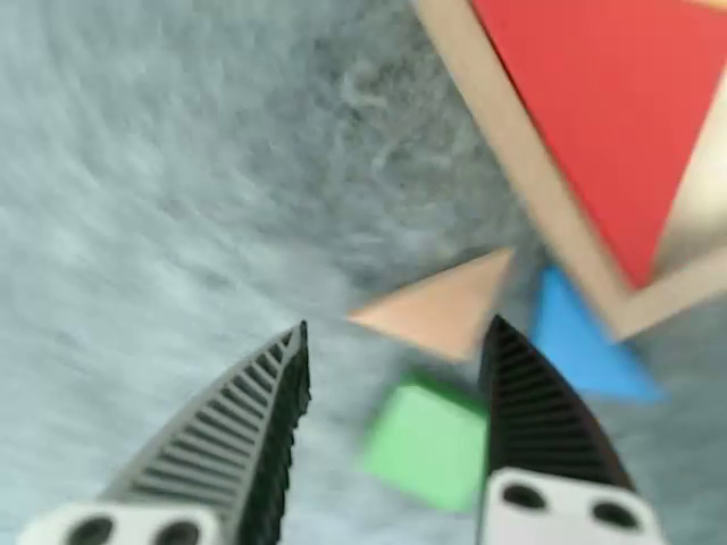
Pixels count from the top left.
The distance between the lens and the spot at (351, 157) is 5.2 in.
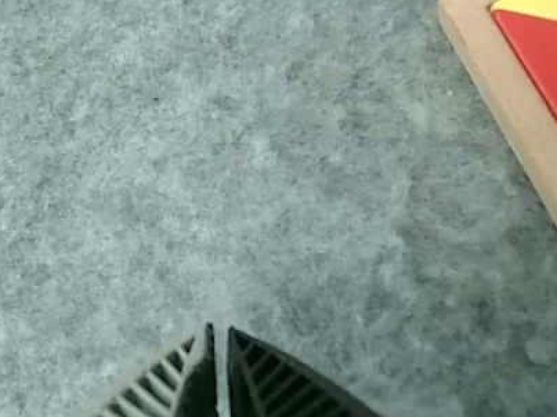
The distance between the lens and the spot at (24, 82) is 7.2 in.
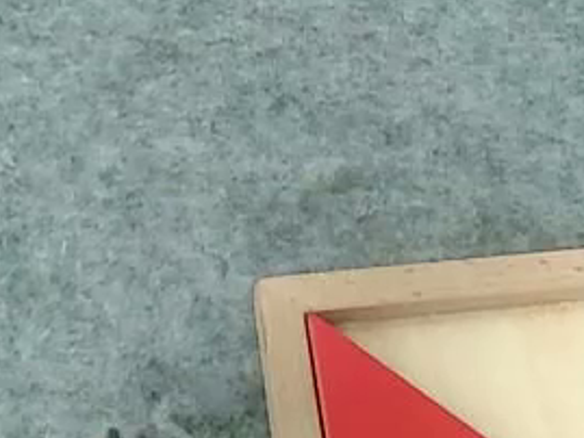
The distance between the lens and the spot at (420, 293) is 7.8 in.
